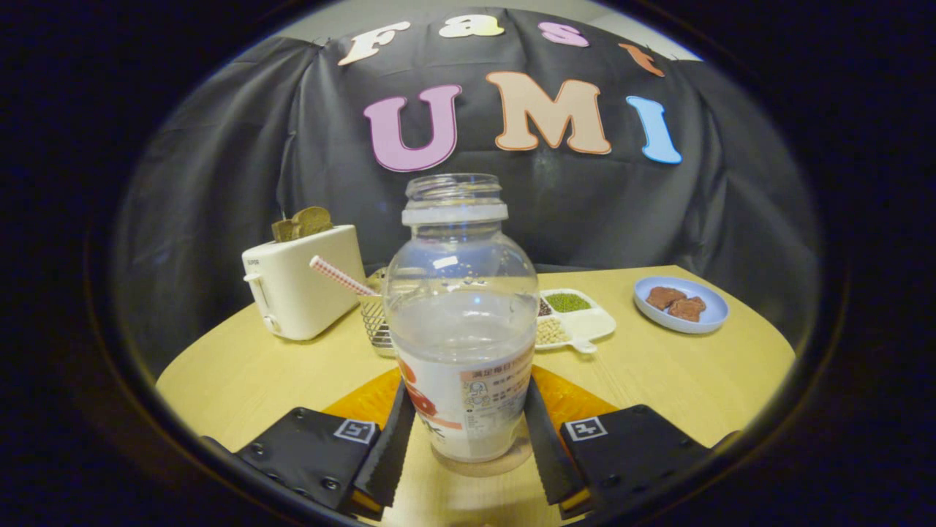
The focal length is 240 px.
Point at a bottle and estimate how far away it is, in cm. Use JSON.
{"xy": [459, 288], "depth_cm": 8.3}
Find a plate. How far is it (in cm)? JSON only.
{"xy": [586, 324], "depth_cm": 29.7}
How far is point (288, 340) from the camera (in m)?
0.281
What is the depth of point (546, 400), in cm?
9.7
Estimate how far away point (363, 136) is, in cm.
55.7
